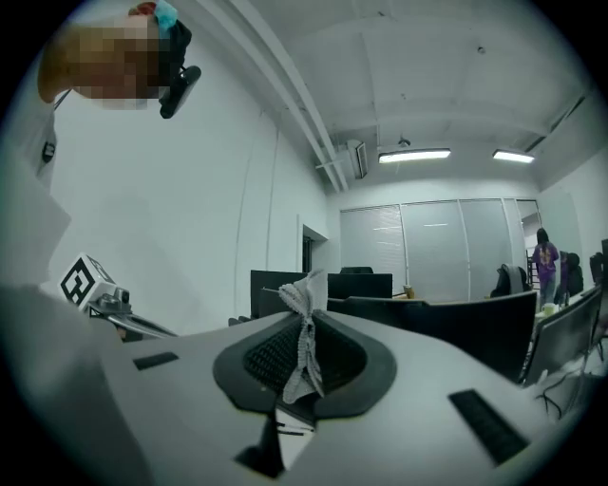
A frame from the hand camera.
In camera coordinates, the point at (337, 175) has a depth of 2.6 m.
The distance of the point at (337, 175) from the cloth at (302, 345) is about 3.0 m.
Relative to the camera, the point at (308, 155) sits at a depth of 2.3 m.
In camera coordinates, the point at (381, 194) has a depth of 2.6 m.
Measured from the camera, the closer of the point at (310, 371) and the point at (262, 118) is the point at (310, 371).
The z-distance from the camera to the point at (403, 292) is 2.0 m.
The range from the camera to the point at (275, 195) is 1.4 m.
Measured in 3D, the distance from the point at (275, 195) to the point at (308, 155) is 1.4 m.
